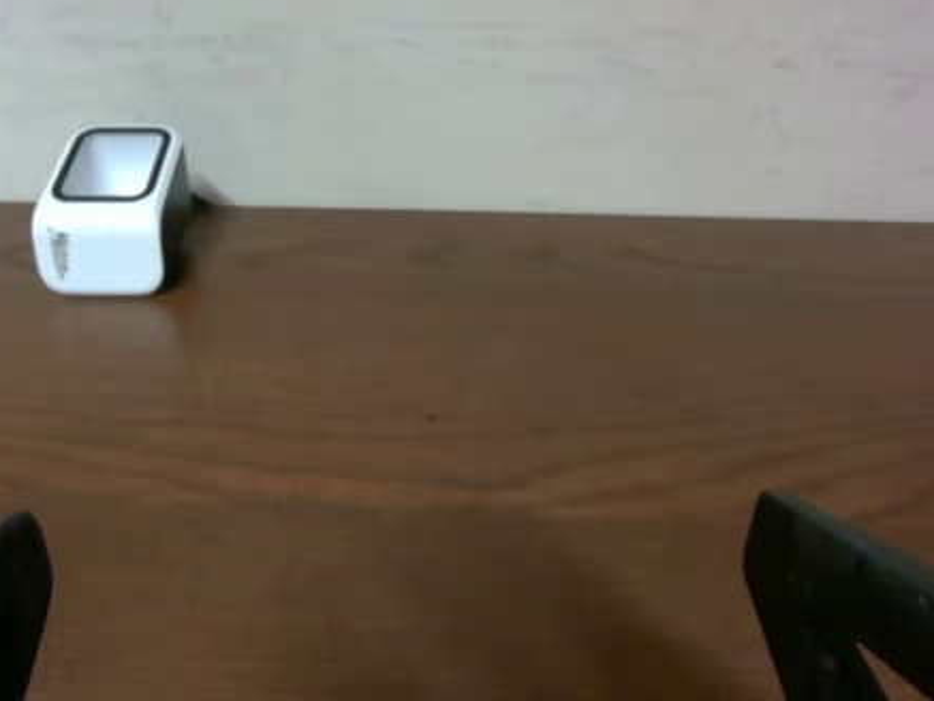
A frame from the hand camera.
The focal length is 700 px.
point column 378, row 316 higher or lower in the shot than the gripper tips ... Higher
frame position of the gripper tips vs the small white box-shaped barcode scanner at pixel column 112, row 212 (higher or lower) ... Lower
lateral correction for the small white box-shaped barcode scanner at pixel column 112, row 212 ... Left
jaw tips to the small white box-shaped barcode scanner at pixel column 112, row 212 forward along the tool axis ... 37 cm
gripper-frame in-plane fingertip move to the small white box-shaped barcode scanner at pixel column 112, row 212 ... 18 cm to the left / 6 cm down
